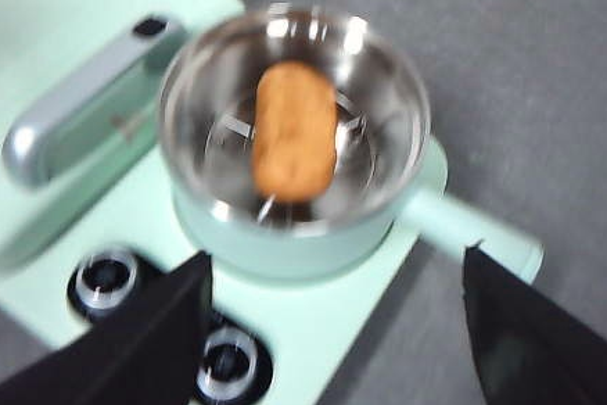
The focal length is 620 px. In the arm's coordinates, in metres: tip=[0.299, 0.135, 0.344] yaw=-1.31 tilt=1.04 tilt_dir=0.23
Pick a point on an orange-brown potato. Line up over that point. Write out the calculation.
Orange-brown potato: at (295, 114)
Spot straight below the gripper: below the picture
Offset right in the picture ≈ -0.013 m
Offset up in the picture ≈ 0.172 m
Picture right, in the arm's axes = (cos(yaw), sin(yaw)) = (cos(-1.31), sin(-1.31)) = (0.258, -0.966)
Picture up, in the arm's axes = (-sin(yaw), cos(yaw)) = (0.966, 0.258)
Move = offset right · picture right + offset up · picture up = -0.013 · (0.258, -0.966) + 0.172 · (0.966, 0.258) = (0.163, 0.057) m
Goal = tip + move = (0.299, 0.135) + (0.163, 0.057) = (0.462, 0.192) m
Distance to move = √(0.163² + 0.057²) = 0.173 m
Lined up to begin with (within 0.02 m)? 0.173 ≥ 0.02, so no
